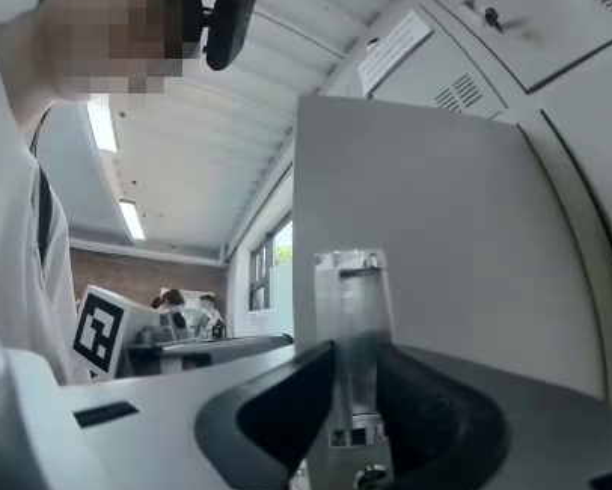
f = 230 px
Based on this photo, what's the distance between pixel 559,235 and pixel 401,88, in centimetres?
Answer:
38.6 cm
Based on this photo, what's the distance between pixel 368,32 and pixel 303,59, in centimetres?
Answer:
51.3 cm
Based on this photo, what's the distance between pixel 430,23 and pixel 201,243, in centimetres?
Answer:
481.5 cm
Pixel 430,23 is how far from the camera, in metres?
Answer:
0.291 m
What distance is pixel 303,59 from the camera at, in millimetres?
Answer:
1408 mm
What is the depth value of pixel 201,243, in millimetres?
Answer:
4493 mm
